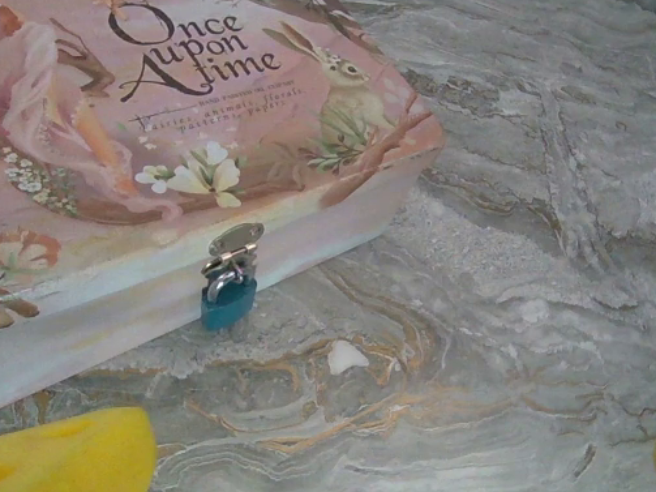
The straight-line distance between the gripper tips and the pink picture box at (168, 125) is 16 centimetres.
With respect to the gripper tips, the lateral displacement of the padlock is 8 centimetres to the left.
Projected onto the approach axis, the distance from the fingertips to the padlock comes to 12 centimetres.
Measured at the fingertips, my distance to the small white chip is 18 centimetres.
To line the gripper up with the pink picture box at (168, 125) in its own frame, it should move 9 centimetres to the left and 3 centimetres up.
